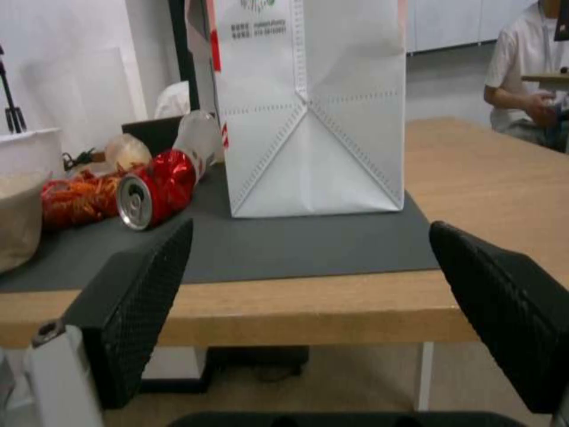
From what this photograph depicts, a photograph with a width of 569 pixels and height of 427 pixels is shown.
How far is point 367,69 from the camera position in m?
0.275

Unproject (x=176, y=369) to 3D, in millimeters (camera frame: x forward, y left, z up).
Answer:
(1108, 423, -446)

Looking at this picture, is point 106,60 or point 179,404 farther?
point 179,404

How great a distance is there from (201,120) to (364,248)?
40.9 centimetres

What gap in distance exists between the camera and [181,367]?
3.625 ft

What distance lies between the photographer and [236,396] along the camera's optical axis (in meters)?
1.089

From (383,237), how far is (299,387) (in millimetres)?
957

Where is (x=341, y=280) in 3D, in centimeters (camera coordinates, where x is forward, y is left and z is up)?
(22.2, -4.2, -3.7)

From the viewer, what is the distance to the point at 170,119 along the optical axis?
723 mm

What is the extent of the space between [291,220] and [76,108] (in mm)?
856

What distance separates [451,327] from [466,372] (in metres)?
1.123

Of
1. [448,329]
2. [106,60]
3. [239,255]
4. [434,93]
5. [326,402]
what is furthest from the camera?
[434,93]

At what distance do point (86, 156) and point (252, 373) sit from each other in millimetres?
823

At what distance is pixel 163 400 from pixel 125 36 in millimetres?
961

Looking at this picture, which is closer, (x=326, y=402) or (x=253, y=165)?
(x=253, y=165)

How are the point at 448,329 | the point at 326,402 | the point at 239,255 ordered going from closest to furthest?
the point at 448,329
the point at 239,255
the point at 326,402

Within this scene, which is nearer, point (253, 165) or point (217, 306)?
point (217, 306)

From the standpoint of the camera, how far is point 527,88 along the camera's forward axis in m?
1.492

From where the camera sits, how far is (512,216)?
26.4 centimetres

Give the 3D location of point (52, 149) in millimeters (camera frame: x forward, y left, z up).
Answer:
(602, 495, 105)

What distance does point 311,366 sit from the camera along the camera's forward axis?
1171 millimetres

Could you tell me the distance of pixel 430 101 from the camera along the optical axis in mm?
2687

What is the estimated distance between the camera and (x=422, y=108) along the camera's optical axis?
2.711 m
